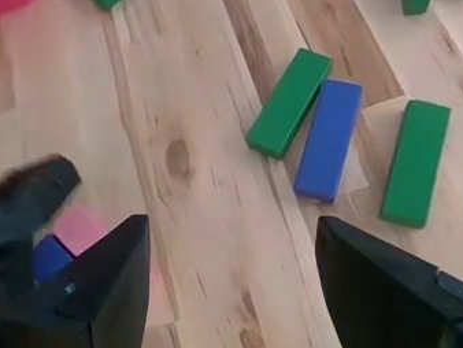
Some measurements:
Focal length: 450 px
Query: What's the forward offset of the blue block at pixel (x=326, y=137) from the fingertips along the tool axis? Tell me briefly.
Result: About 16.3 cm along the axis.
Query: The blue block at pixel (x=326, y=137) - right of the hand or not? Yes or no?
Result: yes
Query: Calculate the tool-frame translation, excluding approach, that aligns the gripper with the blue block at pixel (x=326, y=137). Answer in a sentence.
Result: It's 6.3 cm to the right and 2.8 cm down.
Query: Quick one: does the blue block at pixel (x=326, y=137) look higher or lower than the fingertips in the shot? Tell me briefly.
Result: In the shot, the blue block at pixel (x=326, y=137) appears higher than the fingertips.
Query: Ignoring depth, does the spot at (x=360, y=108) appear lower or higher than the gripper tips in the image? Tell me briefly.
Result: In the image, the spot at (x=360, y=108) appears higher than the gripper tips.
